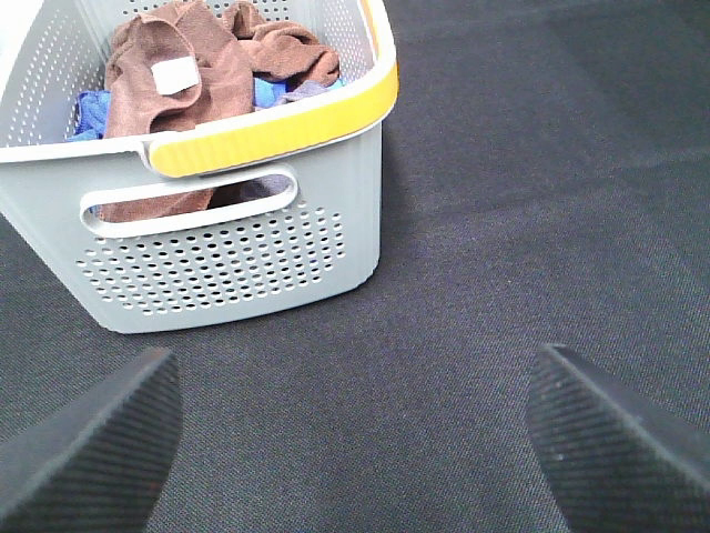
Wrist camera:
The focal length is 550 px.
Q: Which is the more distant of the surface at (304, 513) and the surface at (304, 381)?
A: the surface at (304, 381)
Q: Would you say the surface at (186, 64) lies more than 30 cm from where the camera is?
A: Yes.
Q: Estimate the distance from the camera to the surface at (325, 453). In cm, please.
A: 36.1 cm or so.
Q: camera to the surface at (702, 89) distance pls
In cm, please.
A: About 58.3 cm.
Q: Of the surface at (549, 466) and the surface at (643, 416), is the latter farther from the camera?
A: No.
